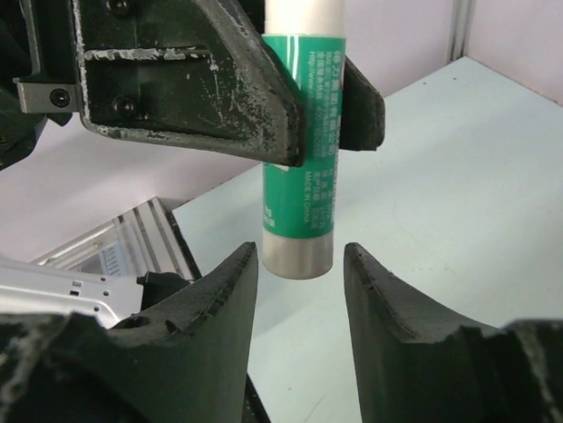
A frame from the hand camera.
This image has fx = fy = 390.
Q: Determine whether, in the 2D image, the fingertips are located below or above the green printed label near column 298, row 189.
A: below
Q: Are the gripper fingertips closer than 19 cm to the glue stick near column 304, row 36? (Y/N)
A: Y
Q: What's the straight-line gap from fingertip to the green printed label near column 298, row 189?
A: approx 6.0 cm
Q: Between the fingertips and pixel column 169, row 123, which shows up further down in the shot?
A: the fingertips
